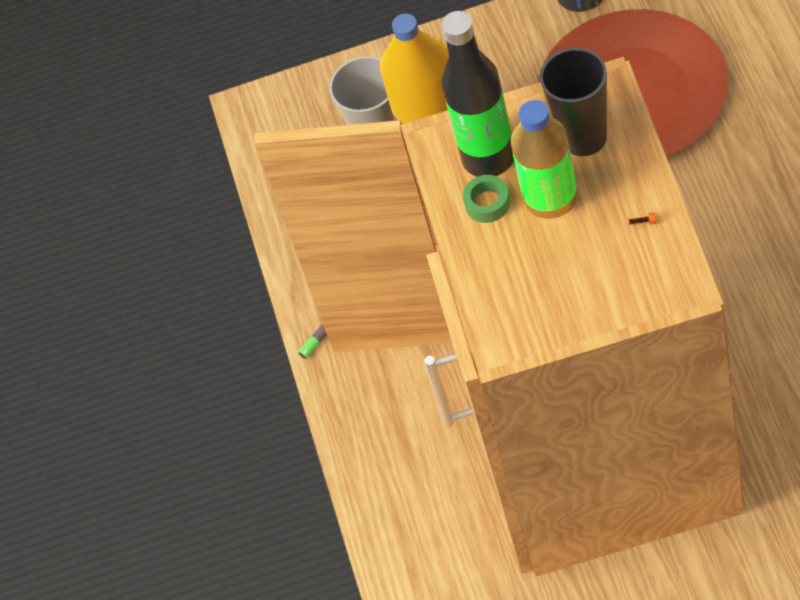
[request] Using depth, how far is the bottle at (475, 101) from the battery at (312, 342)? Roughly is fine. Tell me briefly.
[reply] Approximately 66 cm.
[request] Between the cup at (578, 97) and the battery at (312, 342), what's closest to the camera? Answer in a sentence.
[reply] That would be the cup.
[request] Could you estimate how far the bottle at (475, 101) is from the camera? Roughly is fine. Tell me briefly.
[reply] 244 cm, roughly.
